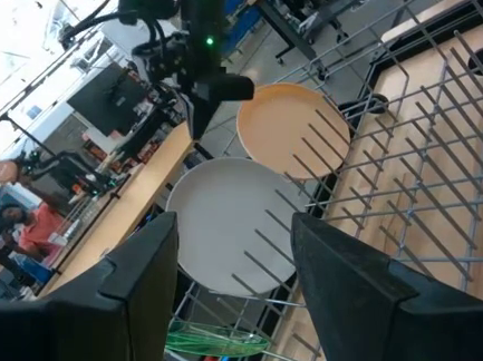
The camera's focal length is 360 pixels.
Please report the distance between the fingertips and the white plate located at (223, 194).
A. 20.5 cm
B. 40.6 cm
B
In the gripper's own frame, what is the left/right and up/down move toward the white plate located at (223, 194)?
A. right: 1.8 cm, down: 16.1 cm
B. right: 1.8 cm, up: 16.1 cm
A
